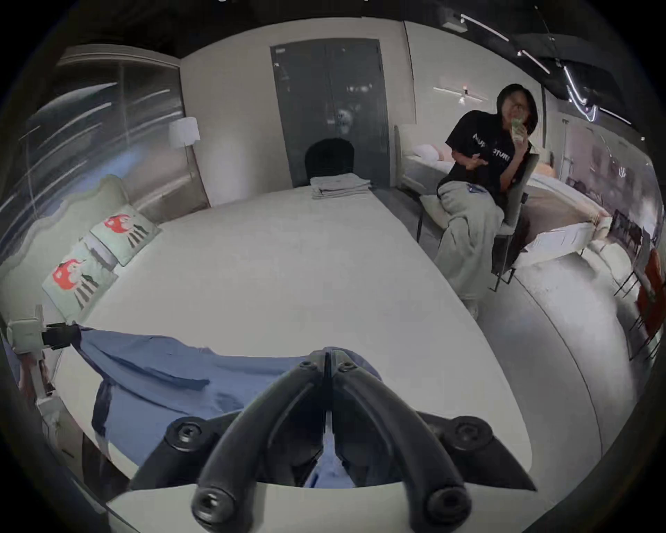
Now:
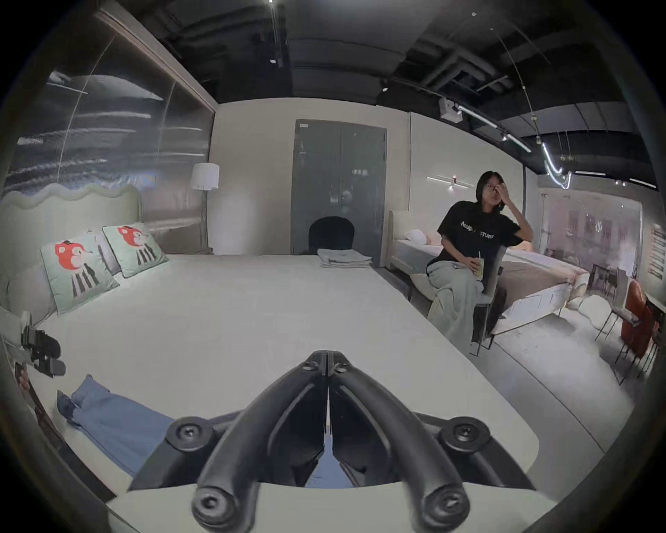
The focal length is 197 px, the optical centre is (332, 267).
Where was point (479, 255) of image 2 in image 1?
[498, 176]
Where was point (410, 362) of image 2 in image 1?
[401, 331]
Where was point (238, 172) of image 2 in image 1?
[219, 117]
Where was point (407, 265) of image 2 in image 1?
[418, 184]
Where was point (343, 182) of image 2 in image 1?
[338, 101]
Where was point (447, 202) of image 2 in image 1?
[460, 115]
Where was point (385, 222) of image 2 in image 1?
[391, 138]
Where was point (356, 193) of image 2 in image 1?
[354, 111]
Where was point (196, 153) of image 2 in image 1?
[170, 114]
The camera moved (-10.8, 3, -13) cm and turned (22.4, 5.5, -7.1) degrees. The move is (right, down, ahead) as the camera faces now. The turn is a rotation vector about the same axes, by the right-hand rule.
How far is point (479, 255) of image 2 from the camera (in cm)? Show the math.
Same point in image 1: (498, 176)
Lens distortion: too large to triangulate
Estimated depth ≈ 98.3 cm
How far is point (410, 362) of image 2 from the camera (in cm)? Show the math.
Same point in image 1: (401, 331)
Lens distortion: too large to triangulate
Estimated depth ≈ 40.0 cm
